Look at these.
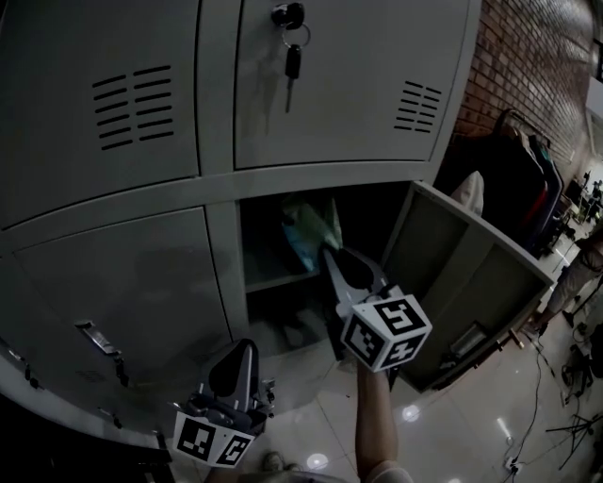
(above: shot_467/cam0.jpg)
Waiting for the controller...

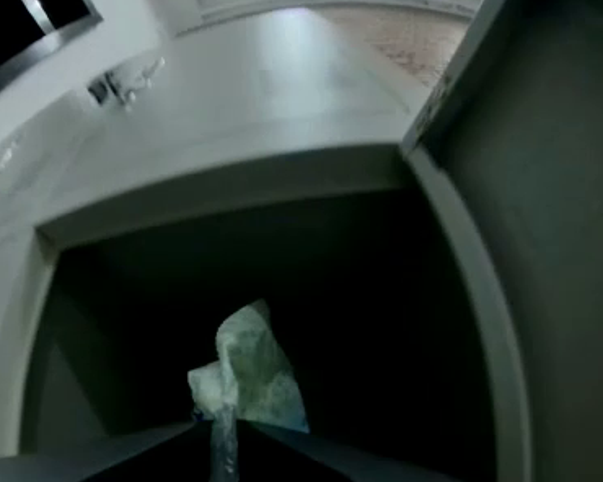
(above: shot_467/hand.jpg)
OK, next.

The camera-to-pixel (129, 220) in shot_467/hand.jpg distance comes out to 5 inches.
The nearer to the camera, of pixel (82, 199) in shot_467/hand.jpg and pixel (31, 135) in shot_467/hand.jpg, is pixel (82, 199) in shot_467/hand.jpg.
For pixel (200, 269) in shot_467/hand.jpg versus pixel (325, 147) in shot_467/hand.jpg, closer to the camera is pixel (325, 147) in shot_467/hand.jpg.
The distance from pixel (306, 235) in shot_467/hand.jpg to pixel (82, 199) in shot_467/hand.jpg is 5 inches.
